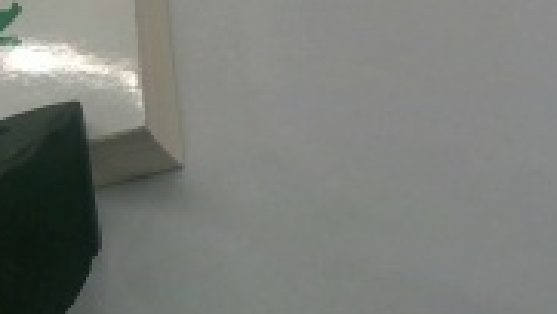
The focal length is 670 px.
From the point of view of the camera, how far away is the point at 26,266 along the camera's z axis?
7.3cm

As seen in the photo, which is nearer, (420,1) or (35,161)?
(35,161)

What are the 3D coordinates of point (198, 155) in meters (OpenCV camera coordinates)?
(-0.013, 0.000, 0.111)

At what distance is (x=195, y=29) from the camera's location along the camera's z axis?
4.73 inches

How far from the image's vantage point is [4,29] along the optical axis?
105 mm

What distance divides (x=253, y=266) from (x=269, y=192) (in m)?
0.012

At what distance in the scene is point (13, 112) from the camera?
0.329 feet

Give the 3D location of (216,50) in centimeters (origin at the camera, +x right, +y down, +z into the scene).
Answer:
(-1.0, -1.9, 11.8)

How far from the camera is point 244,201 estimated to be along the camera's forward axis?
10.7 centimetres

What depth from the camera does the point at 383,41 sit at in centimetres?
11.3

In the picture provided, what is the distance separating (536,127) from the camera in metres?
0.103

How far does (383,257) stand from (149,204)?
0.038 meters

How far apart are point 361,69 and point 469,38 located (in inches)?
0.76

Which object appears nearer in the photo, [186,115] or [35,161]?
[35,161]

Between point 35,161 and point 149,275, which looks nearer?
point 35,161

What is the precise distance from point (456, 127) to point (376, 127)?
0.042 feet

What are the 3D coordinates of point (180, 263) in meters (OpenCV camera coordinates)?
(-0.014, 0.016, 0.105)

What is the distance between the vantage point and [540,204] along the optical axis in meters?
0.099

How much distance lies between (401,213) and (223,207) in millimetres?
28

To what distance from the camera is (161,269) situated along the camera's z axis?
106mm
